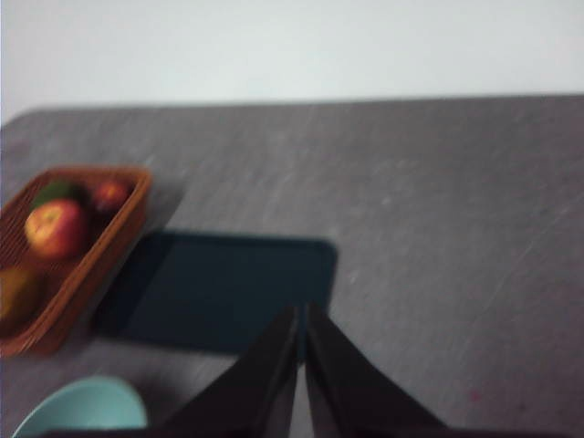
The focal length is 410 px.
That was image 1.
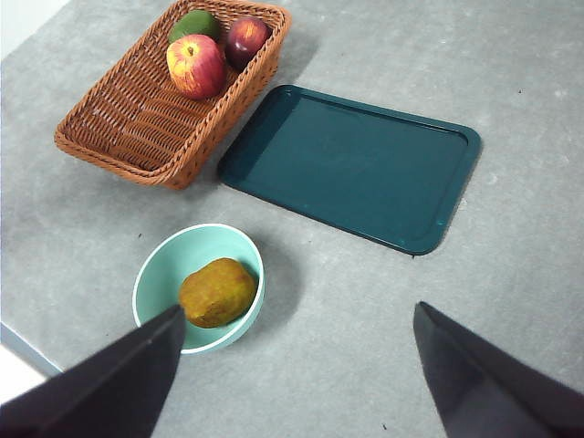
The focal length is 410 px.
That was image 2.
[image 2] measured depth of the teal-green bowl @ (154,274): 382 millimeters
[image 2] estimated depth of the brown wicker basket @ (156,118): 550 millimeters
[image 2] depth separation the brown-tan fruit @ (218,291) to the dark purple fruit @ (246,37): 137 millimeters
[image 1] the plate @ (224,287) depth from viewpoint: 482 millimeters
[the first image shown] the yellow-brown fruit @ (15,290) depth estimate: 463 millimeters
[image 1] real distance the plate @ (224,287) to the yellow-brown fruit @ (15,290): 232 millimeters
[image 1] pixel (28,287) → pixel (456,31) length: 693 millimeters
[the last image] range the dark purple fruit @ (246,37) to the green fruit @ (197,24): 87 millimeters
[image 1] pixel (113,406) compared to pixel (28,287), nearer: pixel (113,406)
